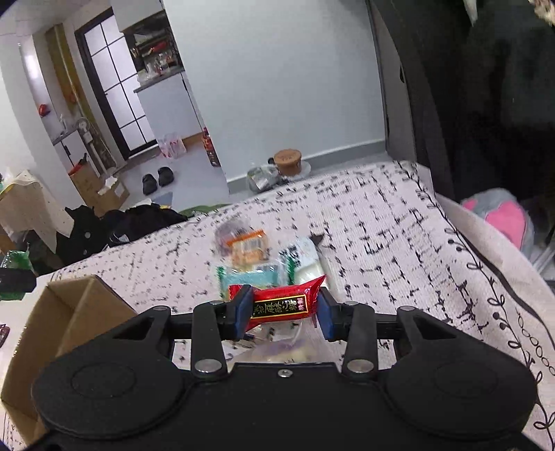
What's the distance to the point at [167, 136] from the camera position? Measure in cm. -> 217.1 centimetres
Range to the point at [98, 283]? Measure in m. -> 0.212 metres
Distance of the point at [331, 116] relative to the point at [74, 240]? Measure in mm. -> 1573 millimetres
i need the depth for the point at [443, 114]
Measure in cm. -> 22.4 centimetres
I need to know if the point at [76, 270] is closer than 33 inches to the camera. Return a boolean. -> true
